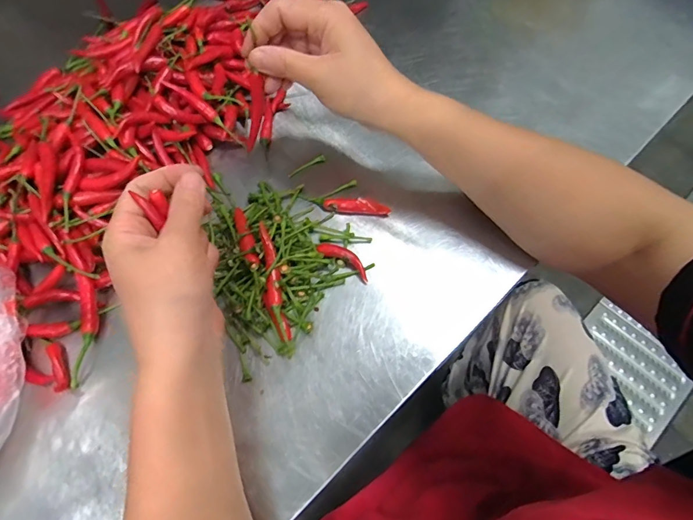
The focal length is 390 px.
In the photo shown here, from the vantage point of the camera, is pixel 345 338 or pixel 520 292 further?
pixel 520 292

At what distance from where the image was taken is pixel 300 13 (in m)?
0.28

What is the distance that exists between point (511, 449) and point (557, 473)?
0.06 metres

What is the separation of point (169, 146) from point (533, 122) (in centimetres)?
36.4

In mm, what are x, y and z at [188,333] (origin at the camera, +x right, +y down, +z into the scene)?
(-91, 42, 224)

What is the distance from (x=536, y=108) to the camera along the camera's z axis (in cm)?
41.2

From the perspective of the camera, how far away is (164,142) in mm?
368

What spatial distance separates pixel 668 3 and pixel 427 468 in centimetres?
85.4

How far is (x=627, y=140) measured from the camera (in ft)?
1.26

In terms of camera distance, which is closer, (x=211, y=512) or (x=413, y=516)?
(x=211, y=512)

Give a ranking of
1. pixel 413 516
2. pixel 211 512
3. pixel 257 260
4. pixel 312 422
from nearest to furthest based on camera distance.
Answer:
1. pixel 211 512
2. pixel 312 422
3. pixel 257 260
4. pixel 413 516

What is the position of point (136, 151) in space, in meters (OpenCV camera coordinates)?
(-0.190, -0.098, 0.354)

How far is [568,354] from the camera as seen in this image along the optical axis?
562mm

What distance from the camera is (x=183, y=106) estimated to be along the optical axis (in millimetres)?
392

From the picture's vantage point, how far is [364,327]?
316 millimetres

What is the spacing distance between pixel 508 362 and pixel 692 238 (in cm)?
36.6

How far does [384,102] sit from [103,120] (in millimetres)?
259

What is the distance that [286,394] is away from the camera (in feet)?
0.97

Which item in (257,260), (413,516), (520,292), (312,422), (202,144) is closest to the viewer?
(312,422)

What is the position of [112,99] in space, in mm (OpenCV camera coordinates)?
(-224, -154, 375)

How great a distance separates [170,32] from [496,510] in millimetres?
674

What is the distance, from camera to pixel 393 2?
1.685ft
